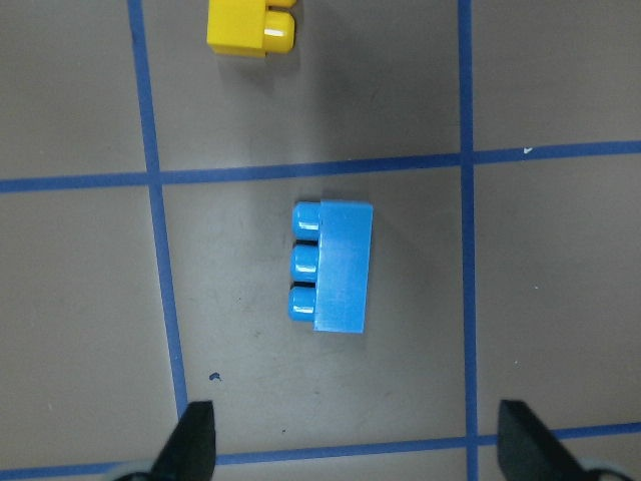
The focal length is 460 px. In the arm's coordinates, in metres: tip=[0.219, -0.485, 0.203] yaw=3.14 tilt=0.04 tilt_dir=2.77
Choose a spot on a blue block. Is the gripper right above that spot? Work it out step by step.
Blue block: pixel (333, 261)
Spot straight below the gripper: (333, 289)
Offset right in the image: about 0.001 m
Offset up in the image: about 0.021 m
Image right, in the arm's axes = (cos(yaw), sin(yaw)) = (cos(3.14), sin(3.14)) = (-1.000, 0.002)
Image up, in the arm's axes = (-sin(yaw), cos(yaw)) = (-0.002, -1.000)
Move = offset right * image right + offset up * image up = 0.001 * (-1.000, 0.002) + 0.021 * (-0.002, -1.000) = (-0.001, -0.021) m
Target = tip + move = (0.219, -0.485) + (-0.001, -0.021) = (0.218, -0.506) m
Distance to move = sqrt((-0.001)^2 + (-0.021)^2) = 0.021 m
Lined up (within 0.02 m)? 0.021 >= 0.02, so no
